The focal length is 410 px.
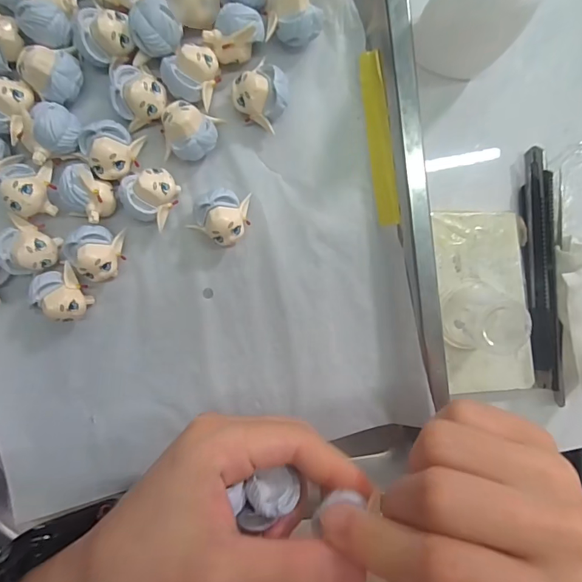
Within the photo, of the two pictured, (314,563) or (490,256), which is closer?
(314,563)

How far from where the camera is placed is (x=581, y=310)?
21.4 cm

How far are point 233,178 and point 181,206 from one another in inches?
1.26

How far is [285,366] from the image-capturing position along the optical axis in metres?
0.23

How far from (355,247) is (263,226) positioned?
2.07 inches

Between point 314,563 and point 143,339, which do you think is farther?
point 143,339

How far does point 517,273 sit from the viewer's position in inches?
9.02

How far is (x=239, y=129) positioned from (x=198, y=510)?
0.18 m

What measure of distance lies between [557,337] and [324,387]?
0.443 feet

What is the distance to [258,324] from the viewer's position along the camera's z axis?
23.4 cm

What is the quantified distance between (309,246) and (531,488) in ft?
0.48

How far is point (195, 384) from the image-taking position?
0.23m

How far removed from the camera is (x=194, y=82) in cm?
20.1

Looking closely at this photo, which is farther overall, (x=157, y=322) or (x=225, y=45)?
(x=157, y=322)

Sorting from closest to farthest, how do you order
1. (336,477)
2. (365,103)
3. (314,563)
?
(314,563), (336,477), (365,103)

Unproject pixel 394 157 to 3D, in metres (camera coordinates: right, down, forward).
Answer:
(0.054, -0.069, 0.212)

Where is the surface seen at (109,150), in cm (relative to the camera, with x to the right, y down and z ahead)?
(-8.8, -6.8, 19.9)

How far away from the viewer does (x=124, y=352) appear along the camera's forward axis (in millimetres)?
232

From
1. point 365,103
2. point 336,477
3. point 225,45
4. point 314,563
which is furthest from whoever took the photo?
point 365,103

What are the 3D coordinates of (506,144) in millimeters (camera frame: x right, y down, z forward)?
(123, -83, 232)

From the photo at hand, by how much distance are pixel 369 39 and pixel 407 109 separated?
44 mm

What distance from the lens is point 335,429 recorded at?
0.24 metres

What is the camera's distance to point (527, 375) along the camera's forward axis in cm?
23.6
